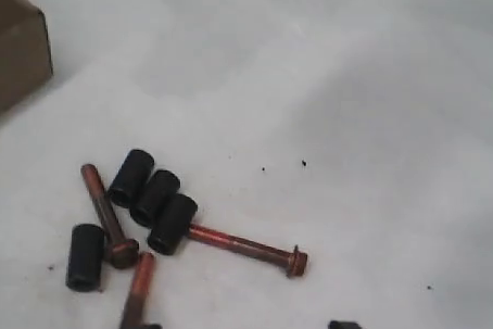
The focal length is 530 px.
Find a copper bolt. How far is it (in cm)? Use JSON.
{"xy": [293, 262], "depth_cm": 30.7}
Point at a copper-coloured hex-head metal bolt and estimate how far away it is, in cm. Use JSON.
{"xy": [122, 253], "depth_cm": 29.8}
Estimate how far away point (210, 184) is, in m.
0.345
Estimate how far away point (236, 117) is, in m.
0.379
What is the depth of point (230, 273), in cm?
31.3
